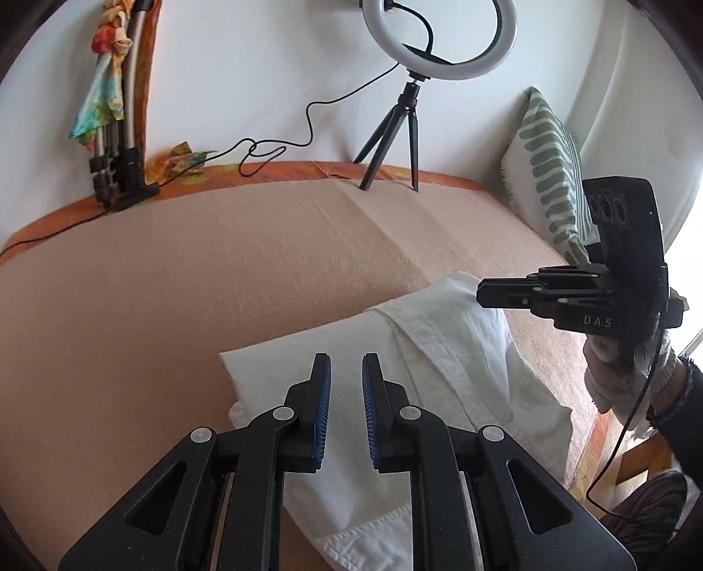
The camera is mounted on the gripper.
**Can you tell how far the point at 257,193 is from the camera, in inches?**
About 13 inches

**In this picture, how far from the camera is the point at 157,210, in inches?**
About 10 inches

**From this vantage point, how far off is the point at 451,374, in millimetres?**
About 157 millimetres

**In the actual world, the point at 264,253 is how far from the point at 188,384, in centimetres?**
About 14 centimetres

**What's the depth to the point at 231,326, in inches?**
About 7 inches

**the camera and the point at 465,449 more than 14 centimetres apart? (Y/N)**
N

